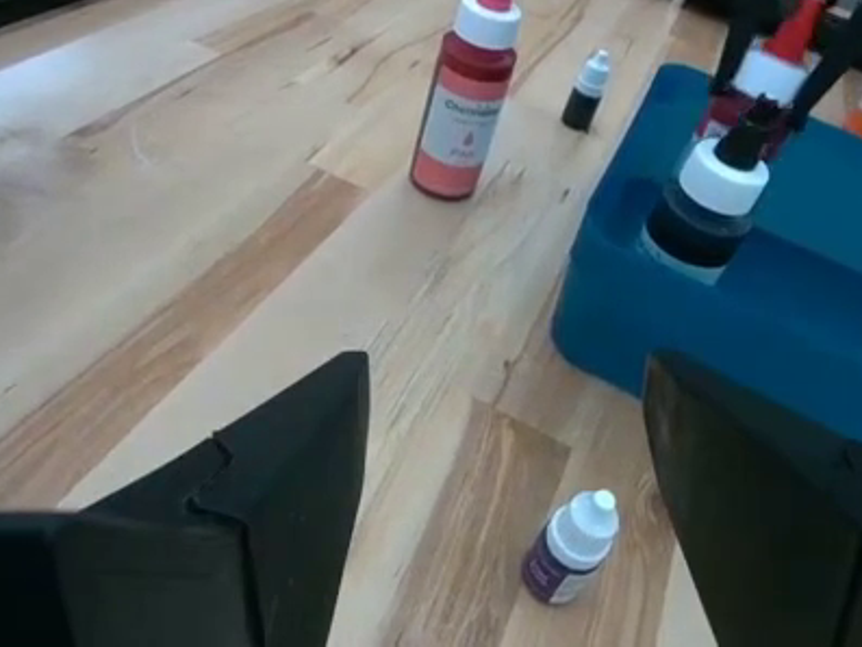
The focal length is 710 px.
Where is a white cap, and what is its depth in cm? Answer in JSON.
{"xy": [489, 29], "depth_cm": 29.8}
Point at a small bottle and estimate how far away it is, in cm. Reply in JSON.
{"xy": [569, 550], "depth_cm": 19.7}
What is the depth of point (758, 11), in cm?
26.8
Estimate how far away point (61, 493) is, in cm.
20.5
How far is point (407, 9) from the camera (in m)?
0.52
